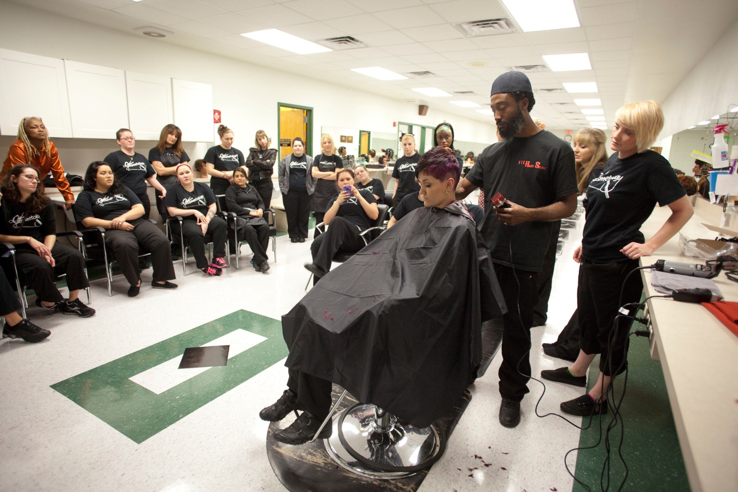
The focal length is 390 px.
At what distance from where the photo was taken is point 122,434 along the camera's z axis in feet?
5.80

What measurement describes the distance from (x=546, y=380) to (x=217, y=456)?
178cm

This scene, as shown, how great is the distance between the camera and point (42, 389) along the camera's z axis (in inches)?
81.9

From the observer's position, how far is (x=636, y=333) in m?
1.49

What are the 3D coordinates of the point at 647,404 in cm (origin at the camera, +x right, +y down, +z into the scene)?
(146, 83, 206)

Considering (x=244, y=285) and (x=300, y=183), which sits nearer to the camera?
(x=244, y=285)

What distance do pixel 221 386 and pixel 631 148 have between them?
7.56 ft

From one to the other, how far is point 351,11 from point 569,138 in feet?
41.1

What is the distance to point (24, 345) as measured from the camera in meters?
2.53

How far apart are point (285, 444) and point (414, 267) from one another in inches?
37.9

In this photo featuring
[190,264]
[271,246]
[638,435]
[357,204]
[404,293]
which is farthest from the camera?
[271,246]

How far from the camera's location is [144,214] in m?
3.80

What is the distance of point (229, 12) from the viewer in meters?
4.17

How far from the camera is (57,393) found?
2051 millimetres

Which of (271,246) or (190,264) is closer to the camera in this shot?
(190,264)

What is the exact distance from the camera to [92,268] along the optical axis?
13.8 ft

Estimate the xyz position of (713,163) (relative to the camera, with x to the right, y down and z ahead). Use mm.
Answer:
(2286, -547, 2615)

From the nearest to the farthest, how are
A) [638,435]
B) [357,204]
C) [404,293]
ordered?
[404,293] < [638,435] < [357,204]

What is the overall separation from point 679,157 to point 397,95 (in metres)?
6.17

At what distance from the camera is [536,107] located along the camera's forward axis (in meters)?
11.4

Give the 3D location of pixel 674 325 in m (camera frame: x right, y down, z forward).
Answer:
(0.86, 0.22, 1.11)

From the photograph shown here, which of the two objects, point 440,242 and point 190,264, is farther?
point 190,264

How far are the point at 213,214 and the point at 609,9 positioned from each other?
437 centimetres
